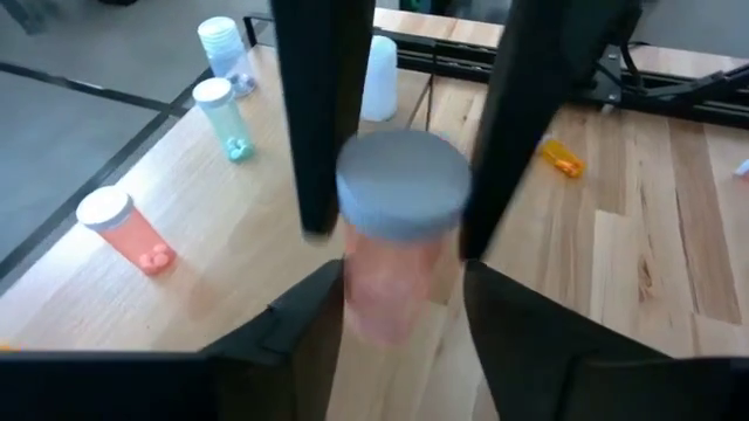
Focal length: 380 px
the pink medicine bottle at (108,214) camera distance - 20.1 cm.
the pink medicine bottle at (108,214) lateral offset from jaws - 15.4 cm left.
